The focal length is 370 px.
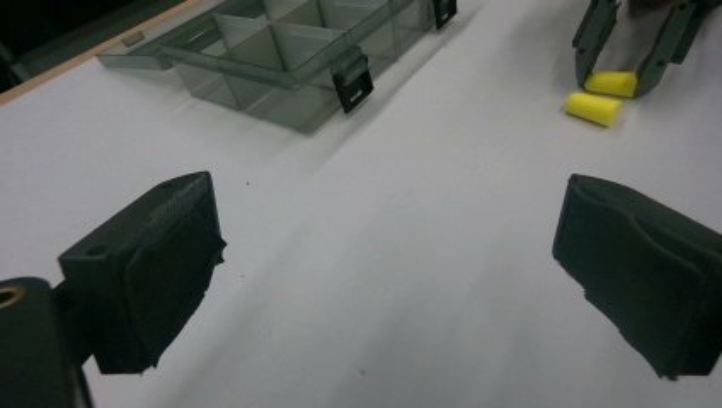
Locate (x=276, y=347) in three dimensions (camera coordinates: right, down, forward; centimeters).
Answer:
(-3.0, 5.3, 13.4)

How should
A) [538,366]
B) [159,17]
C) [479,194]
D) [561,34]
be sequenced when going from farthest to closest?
[159,17] > [561,34] > [479,194] > [538,366]

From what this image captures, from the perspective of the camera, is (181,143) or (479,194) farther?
(181,143)

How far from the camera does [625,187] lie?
0.262ft

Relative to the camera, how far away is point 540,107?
0.665 feet

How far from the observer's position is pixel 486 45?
0.260 meters

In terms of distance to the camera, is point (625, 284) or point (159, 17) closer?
point (625, 284)

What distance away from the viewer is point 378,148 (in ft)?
0.660

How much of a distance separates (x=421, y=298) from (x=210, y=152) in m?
0.160

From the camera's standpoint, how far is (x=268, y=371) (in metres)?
0.129

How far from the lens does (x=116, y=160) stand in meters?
0.237

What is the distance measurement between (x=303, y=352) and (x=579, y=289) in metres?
0.101

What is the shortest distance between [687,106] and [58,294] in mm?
257

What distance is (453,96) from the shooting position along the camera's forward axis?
22.4cm

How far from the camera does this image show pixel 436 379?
118 millimetres

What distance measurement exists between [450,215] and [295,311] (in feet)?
0.253

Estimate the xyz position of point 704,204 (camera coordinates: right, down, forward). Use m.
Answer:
(0.137, 0.001, 0.145)

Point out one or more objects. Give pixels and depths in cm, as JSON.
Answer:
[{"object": "held earplug", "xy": [610, 82], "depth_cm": 19.4}]
